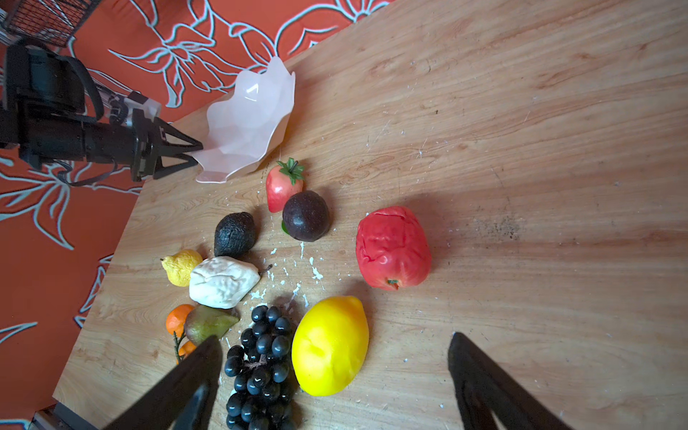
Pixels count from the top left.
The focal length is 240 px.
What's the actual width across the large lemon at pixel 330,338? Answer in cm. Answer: 7 centimetres wide.
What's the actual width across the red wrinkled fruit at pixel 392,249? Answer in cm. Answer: 6 centimetres wide.
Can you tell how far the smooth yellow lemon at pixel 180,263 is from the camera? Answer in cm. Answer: Somewhere near 40 centimetres.
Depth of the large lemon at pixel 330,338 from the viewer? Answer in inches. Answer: The large lemon at pixel 330,338 sits about 8 inches away.
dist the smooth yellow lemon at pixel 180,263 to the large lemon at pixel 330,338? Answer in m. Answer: They're about 0.32 metres apart.
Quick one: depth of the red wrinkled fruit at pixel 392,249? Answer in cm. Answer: 20 centimetres from the camera.
